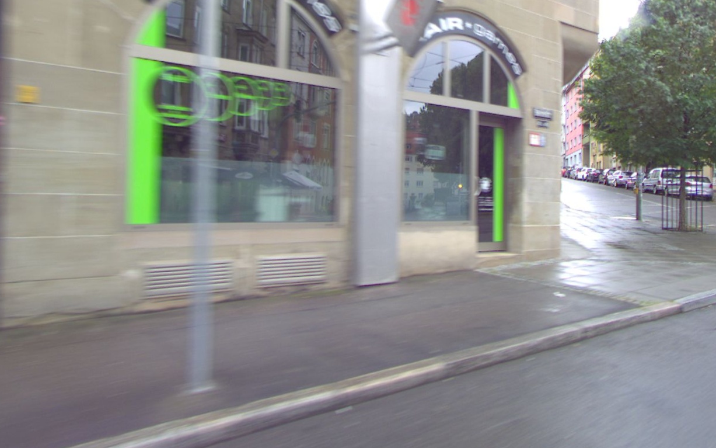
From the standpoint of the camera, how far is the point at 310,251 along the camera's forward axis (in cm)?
706

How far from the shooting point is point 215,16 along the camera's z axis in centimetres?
384

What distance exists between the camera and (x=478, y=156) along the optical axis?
8.72 metres

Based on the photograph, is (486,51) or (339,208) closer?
(339,208)

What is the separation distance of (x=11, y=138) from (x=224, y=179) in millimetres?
2023

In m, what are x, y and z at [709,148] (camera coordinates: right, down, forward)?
(8.98, -1.83, 14.35)

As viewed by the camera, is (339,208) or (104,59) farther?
(339,208)

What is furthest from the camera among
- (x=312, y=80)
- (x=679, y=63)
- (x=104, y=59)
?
(x=679, y=63)

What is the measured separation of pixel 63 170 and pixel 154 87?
6446 millimetres

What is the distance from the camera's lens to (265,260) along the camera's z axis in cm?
672

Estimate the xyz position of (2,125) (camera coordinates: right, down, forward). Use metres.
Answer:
(-3.11, -0.84, 5.15)

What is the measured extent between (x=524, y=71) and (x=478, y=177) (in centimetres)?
198

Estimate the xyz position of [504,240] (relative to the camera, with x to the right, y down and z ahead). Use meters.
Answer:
(2.44, 0.27, 9.54)

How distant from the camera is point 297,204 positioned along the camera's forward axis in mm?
6997

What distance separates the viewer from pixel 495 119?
931cm

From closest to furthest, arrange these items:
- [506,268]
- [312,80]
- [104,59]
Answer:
[104,59] < [312,80] < [506,268]

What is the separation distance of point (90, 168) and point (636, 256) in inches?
341

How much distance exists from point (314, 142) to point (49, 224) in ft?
9.79

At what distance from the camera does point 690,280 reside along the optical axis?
769cm

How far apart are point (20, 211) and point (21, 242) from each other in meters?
0.26

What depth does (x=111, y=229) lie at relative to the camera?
578 cm

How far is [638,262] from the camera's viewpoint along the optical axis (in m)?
9.28

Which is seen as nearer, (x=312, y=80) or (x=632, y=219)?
(x=312, y=80)
